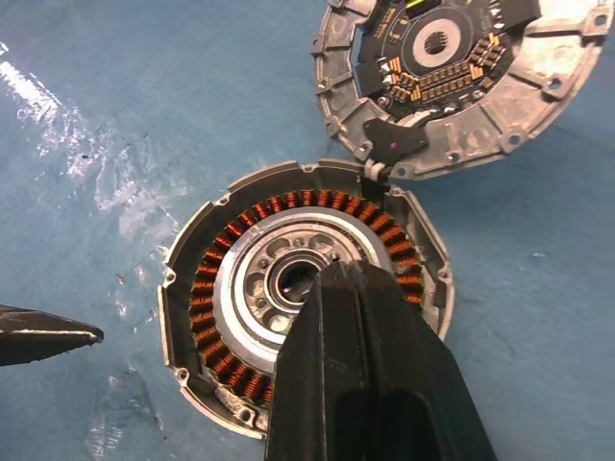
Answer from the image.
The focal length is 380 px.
Input: Quick one: depth of the surface at (342, 254)? Round it. Tell me briefly.
Output: The camera is 13 cm from the surface at (342, 254).
Input: From the viewpoint of this shot, is the motor housing at (197, 299) under 10 cm away? Reply YES or NO.
Output: NO
Input: Please compute the straight-line distance between the motor housing at (197, 299) and the surface at (596, 314). Round it. Tell me briefly.
Output: Straight line: 14 cm.
Input: the camera and the surface at (53, 374) less than 30 cm apart? Reply YES or NO.
Output: YES
Input: What is the depth value of the surface at (426, 241)? Round it. Tell me briefly.
Output: Somewhere near 12 cm.
Input: How far are the surface at (222, 342) and the surface at (361, 310) from each other? Round it. Tell me briefly.
Output: ~7 cm
